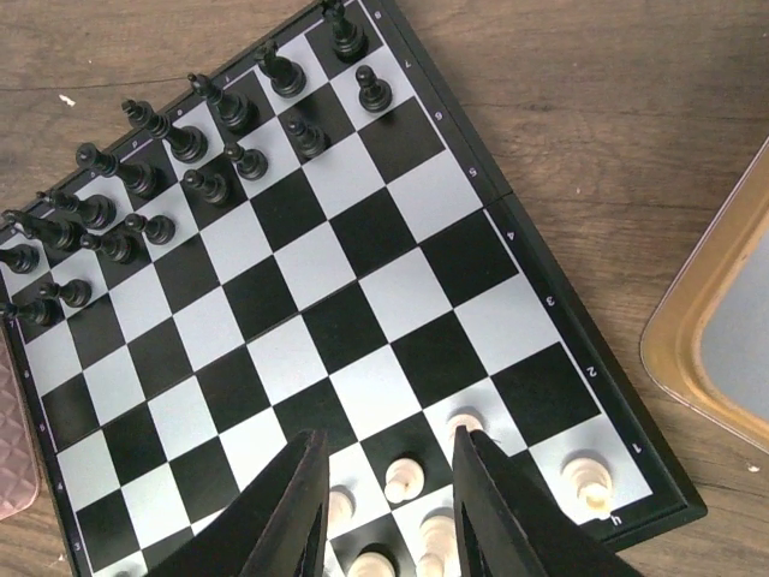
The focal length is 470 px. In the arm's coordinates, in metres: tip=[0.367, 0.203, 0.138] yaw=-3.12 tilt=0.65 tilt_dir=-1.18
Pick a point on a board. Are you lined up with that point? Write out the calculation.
Board: pixel (373, 289)
Going straight down, the gripper lands at: (455, 411)
Error right in the image ≈ -0.035 m
Error up in the image ≈ 0.053 m
Image right, in the arm's axes = (cos(yaw), sin(yaw)) = (cos(-3.12), sin(-3.12)) = (-1.000, -0.022)
Image up, in the arm's axes = (-sin(yaw), cos(yaw)) = (0.022, -1.000)
Move = error right · image right + error up · image up = -0.035 · (-1.000, -0.022) + 0.053 · (0.022, -1.000) = (0.036, -0.052) m
Target = tip + move = (0.367, 0.203) + (0.036, -0.052) = (0.403, 0.151) m
Distance to move = √(0.036² + (-0.052)²) = 0.063 m
Lined up (within 0.02 m)? 0.063 ≥ 0.02, so no
